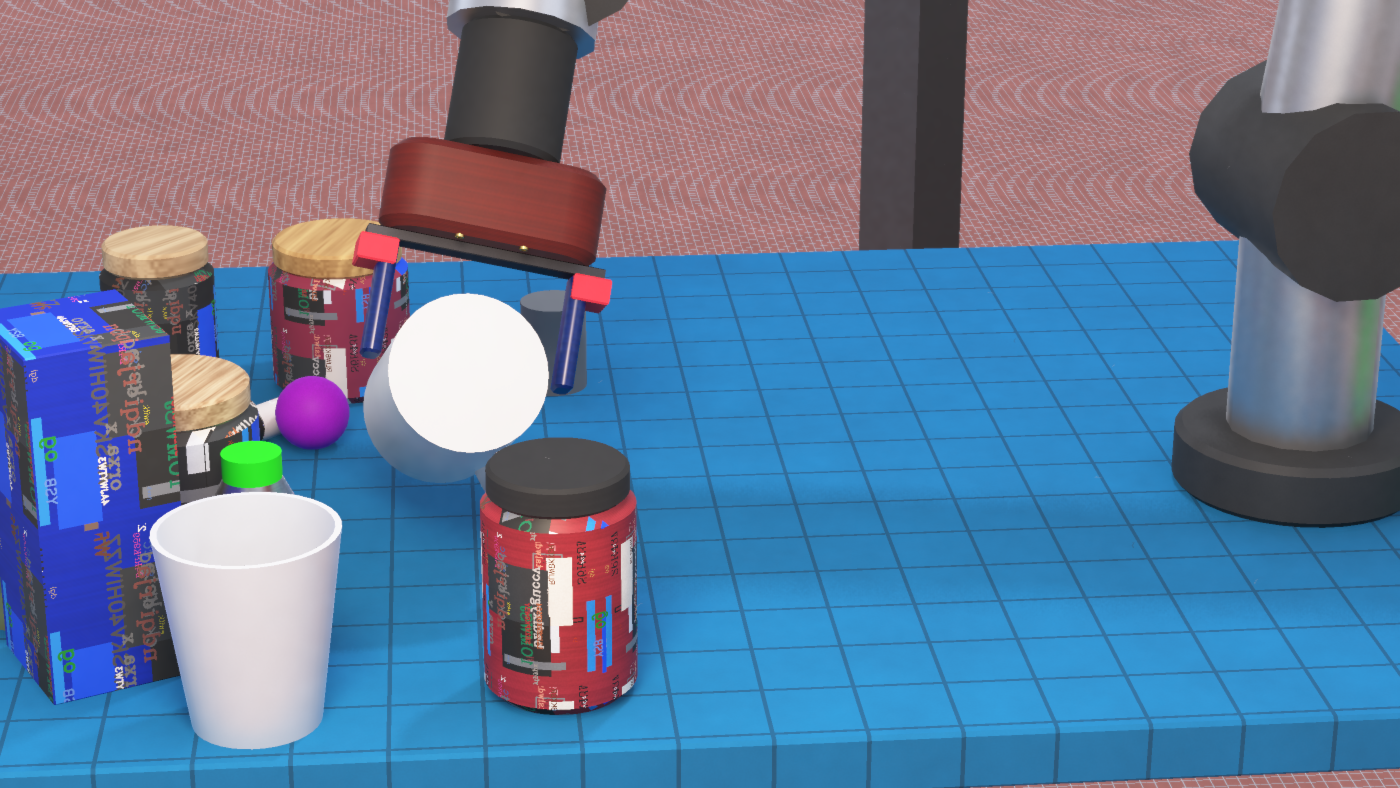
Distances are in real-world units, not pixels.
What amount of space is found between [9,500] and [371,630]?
0.631 ft

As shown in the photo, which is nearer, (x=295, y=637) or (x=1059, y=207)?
(x=295, y=637)

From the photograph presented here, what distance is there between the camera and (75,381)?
4.248 feet

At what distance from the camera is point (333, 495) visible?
1.580m

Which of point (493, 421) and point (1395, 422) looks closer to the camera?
point (493, 421)

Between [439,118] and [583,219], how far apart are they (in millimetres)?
3138

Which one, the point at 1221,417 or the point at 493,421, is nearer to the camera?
the point at 493,421

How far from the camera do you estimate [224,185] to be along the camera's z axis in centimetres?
422.0

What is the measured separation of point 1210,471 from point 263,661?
0.558 m

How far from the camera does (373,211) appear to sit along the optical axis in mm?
4101

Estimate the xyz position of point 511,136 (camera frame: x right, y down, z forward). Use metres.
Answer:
(-0.098, -0.133, 1.462)

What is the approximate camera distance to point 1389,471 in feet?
5.045

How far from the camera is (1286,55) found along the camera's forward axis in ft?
4.915

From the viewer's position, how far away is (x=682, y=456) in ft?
5.363

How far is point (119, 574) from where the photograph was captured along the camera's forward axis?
1337mm

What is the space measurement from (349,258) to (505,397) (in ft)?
0.966

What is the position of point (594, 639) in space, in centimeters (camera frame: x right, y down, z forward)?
(-4.9, 11.5, 131.9)
